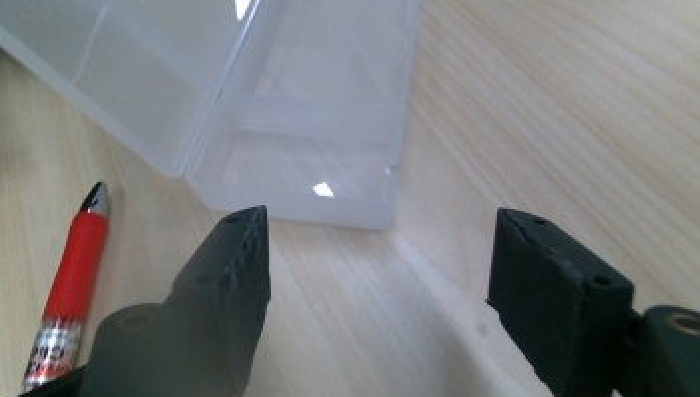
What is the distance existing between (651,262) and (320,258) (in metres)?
0.111

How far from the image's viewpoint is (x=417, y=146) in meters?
0.176

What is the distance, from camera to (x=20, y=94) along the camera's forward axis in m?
0.206

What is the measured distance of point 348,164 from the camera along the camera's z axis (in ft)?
0.567

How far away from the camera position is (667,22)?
209mm

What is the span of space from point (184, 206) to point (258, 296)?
0.298 ft

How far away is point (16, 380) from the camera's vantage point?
0.133 metres

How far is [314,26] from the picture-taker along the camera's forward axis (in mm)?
221

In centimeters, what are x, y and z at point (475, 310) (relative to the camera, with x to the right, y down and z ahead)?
(4.0, 3.6, 13.8)

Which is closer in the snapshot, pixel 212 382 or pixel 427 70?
pixel 212 382

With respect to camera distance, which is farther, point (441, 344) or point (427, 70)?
point (427, 70)

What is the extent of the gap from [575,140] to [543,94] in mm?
27

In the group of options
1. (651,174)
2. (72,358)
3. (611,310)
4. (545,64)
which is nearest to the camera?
(611,310)

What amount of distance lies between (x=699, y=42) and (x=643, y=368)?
0.201m

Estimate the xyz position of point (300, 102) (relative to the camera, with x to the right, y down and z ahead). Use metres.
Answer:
(-0.022, -0.042, 0.193)

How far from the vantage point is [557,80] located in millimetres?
192

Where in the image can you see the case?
(220, 84)

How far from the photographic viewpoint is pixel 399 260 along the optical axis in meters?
0.149
